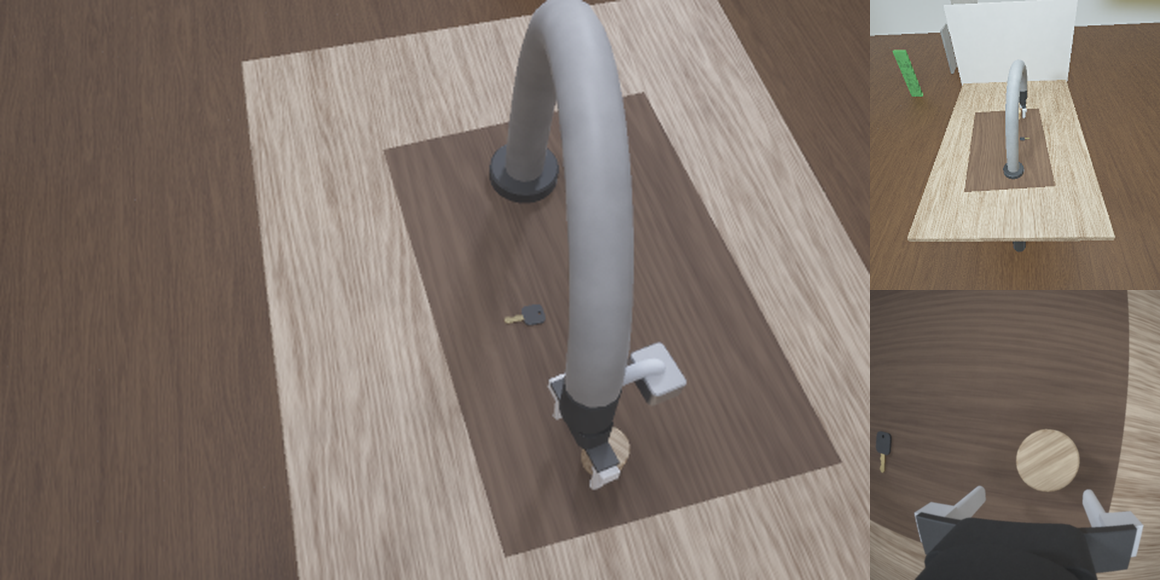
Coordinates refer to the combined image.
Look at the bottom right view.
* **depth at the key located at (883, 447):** 19.3 cm.
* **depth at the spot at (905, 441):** 19.2 cm.
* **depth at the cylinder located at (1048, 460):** 13.3 cm.
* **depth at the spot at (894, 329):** 19.2 cm.
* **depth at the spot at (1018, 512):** 17.8 cm.
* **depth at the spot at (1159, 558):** 15.9 cm.
